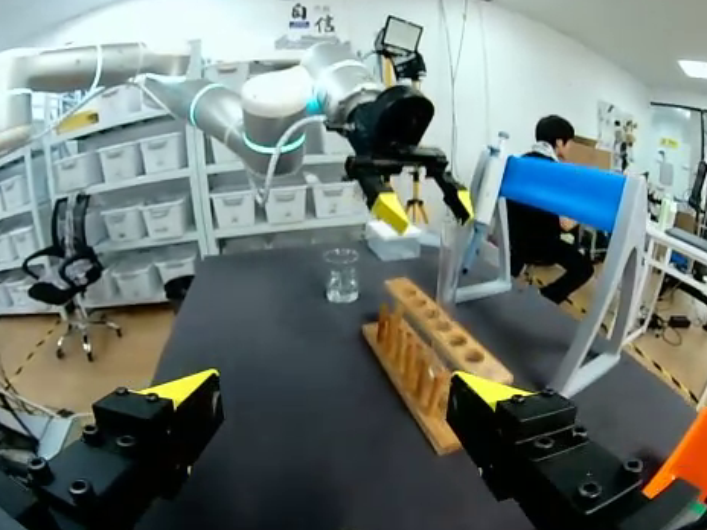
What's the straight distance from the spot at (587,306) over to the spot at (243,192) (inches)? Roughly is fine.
About 100 inches, straight-line.
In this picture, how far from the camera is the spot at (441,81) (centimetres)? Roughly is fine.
It's about 240 centimetres away.
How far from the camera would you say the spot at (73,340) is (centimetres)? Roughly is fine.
Depth: 153 centimetres.
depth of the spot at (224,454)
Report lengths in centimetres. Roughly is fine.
Looks like 27 centimetres.
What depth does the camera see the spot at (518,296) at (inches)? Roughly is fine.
I'd say 22 inches.
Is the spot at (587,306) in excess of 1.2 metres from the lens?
yes
